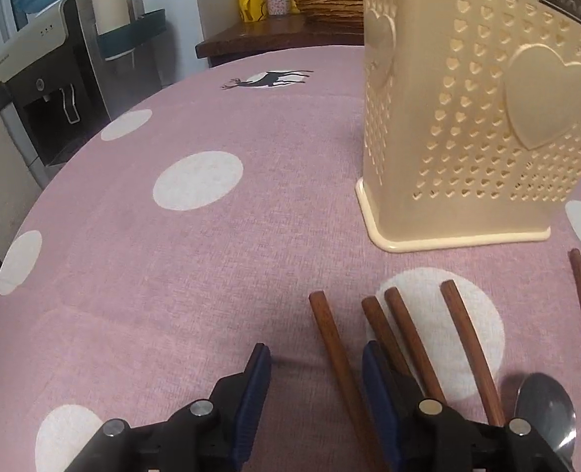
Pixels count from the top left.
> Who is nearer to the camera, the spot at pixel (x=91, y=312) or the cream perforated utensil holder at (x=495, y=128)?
The cream perforated utensil holder at (x=495, y=128).
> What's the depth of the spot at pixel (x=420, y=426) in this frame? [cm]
6.2 cm.
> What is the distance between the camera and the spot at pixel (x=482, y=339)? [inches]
4.6 in.
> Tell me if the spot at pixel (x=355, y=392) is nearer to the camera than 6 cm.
No.
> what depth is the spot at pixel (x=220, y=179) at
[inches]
8.3 in.
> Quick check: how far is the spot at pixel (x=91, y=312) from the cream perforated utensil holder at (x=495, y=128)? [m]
0.224 m.
